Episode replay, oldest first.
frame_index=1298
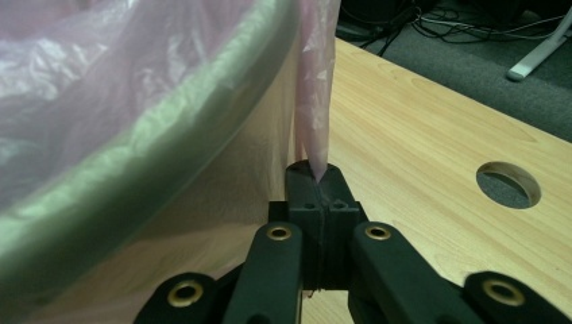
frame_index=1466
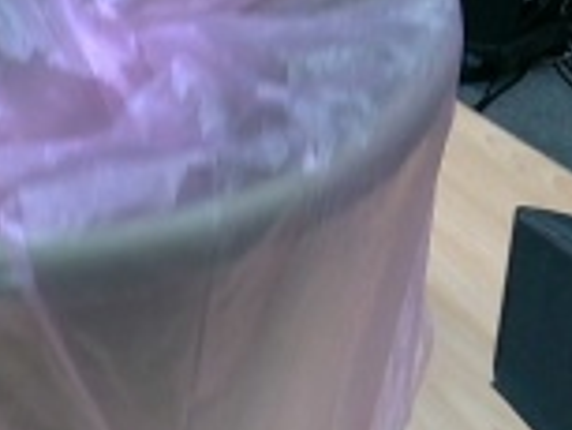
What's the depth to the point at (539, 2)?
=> About 1816 mm
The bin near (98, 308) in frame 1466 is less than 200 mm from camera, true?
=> Yes
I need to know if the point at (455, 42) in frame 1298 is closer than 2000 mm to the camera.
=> Yes
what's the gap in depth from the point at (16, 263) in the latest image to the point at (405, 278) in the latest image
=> About 78 mm
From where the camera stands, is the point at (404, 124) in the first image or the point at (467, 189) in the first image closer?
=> The point at (467, 189) in the first image
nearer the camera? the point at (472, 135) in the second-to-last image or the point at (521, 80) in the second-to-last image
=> The point at (472, 135) in the second-to-last image
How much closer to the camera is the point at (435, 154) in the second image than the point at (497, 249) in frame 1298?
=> 37 mm
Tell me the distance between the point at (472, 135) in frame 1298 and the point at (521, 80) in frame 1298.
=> About 1364 mm
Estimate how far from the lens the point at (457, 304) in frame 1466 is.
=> About 414 mm
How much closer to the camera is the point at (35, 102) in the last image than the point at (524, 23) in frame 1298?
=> 1271 mm
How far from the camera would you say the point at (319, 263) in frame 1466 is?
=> About 153 mm
